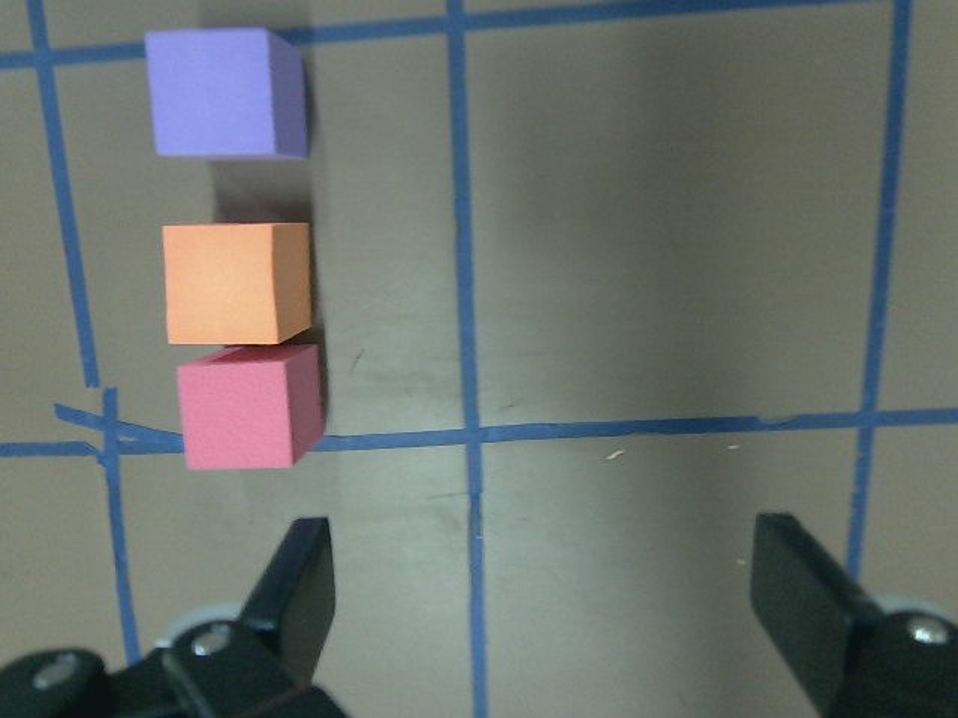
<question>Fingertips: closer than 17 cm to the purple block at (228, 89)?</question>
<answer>no</answer>
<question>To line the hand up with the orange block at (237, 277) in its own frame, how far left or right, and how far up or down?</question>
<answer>left 0.148 m, up 0.036 m</answer>
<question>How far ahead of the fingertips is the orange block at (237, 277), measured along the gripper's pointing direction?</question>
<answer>approx. 0.213 m</answer>
